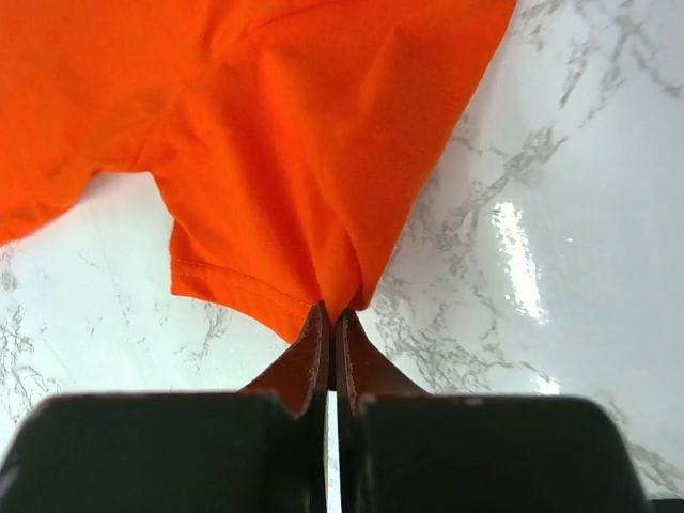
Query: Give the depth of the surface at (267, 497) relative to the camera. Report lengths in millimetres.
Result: About 36mm.
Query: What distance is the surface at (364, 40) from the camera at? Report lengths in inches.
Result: About 6.8in.
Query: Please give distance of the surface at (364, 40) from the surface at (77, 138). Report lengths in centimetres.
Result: About 16.4cm.
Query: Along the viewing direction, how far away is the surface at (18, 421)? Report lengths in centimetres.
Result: About 27.4cm.
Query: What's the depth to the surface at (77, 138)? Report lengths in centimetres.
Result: About 22.5cm.
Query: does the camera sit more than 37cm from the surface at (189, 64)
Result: Nope.
